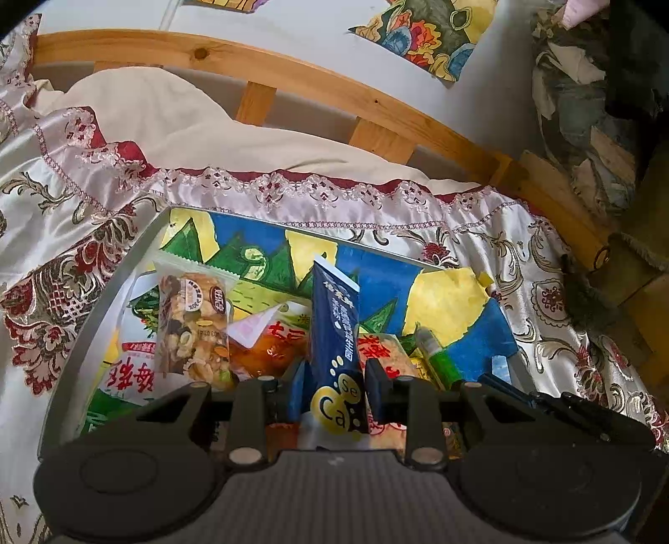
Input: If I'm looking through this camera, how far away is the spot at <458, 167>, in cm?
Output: approximately 54.7 cm
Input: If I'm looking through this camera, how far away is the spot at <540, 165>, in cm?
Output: approximately 52.1 cm
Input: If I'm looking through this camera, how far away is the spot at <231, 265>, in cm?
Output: approximately 26.7 cm
